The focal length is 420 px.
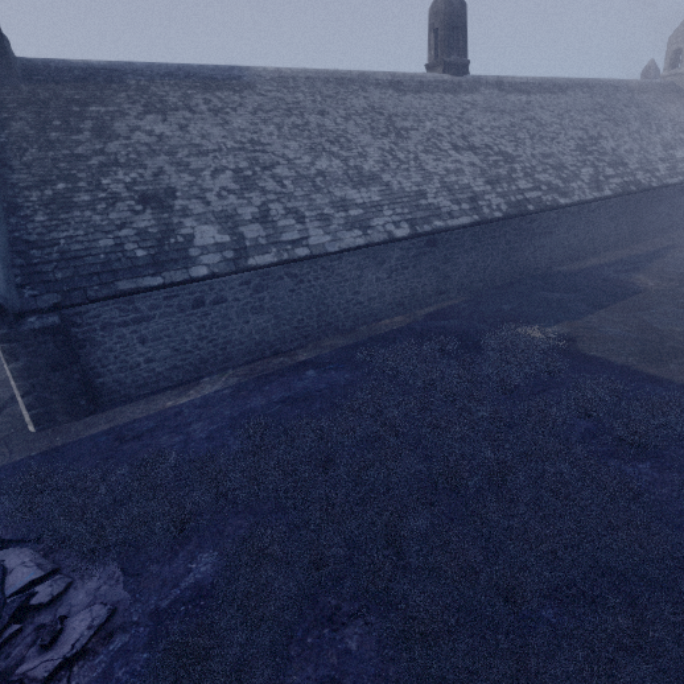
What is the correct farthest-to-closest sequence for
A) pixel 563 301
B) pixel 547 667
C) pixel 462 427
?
pixel 563 301, pixel 462 427, pixel 547 667

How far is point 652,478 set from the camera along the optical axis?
6908 millimetres

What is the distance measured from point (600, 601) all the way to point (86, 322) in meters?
11.5

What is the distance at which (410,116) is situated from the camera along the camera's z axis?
18.2 meters

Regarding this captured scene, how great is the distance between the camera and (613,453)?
7.57 metres

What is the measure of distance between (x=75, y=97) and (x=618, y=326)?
1809cm

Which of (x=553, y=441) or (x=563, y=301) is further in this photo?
(x=563, y=301)

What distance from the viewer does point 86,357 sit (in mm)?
10900

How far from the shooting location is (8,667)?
17.8ft

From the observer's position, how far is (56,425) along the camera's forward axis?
10753 mm

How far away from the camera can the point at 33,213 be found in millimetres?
11044

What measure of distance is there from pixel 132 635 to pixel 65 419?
6.81m

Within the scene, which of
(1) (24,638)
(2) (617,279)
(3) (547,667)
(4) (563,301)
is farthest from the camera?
(2) (617,279)

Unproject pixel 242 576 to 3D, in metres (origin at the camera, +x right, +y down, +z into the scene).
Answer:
(-1.30, 3.08, 5.72)

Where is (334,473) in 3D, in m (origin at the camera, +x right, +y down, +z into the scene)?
(-0.11, 2.25, 7.35)

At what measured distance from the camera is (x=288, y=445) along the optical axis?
841 centimetres

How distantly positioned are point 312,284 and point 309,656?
9955 mm

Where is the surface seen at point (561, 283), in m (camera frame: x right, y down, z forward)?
(9.19, -2.47, 17.09)

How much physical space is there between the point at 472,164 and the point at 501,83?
8.69 m

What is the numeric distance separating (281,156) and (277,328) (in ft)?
20.0

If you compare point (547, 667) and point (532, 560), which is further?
point (532, 560)

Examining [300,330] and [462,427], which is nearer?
[462,427]

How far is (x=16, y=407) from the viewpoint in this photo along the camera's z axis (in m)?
11.9
